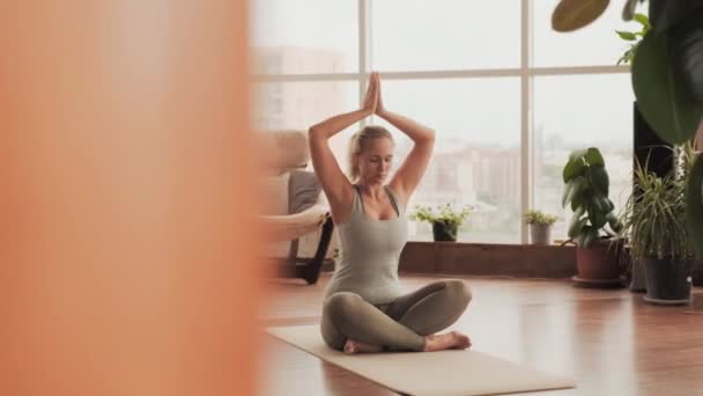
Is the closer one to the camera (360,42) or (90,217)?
(90,217)

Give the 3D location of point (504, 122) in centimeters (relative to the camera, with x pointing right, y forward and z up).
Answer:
(109, 805, 54)

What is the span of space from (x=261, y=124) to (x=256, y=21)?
0.04 metres

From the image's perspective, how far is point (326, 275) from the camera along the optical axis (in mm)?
7848

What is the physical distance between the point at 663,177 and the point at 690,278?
0.87m

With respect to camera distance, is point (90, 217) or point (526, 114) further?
point (526, 114)

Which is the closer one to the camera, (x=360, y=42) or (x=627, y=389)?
(x=627, y=389)

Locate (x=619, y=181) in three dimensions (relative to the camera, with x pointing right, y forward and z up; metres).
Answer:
(1.84, 7.78, 0.12)

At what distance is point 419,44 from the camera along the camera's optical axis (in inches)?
323

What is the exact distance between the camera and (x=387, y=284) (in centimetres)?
457

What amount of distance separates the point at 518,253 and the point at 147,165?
7.37m

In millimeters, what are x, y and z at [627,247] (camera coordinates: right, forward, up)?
(1677, 6871, -299)

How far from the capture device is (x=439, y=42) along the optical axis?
322 inches

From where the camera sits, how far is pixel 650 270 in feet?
20.6

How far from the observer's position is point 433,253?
25.7 feet

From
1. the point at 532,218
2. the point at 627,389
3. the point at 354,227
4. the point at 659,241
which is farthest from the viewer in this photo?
the point at 532,218

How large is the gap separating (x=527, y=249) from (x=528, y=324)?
2.36 meters

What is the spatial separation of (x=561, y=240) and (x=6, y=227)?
753cm

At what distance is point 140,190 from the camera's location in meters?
0.43

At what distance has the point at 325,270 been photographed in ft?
26.4

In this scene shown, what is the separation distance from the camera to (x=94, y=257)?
0.41m

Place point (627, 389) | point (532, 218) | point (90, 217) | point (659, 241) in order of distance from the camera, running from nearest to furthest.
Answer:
point (90, 217) < point (627, 389) < point (659, 241) < point (532, 218)

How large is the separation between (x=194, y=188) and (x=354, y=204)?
163 inches
